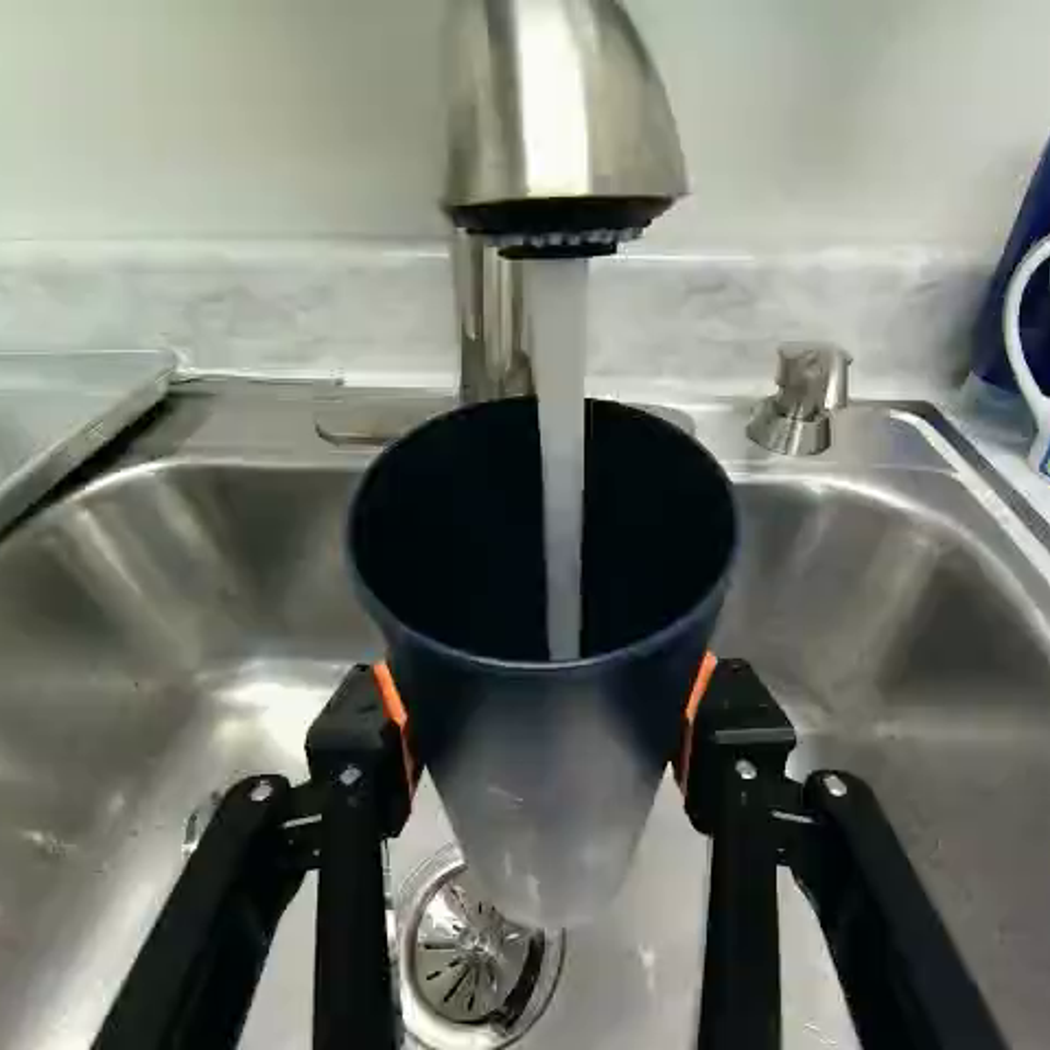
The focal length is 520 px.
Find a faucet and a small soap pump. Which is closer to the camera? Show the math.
Faucet: pixel (565, 132), depth ≈ 9.0 cm
Small soap pump: pixel (806, 399), depth ≈ 32.2 cm
Comparison: 9.0 < 32.2
Closer to the camera: faucet
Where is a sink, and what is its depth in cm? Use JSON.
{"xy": [66, 593], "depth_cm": 30.8}
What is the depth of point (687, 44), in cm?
30.6
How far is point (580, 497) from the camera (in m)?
0.136
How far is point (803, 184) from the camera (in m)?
0.351
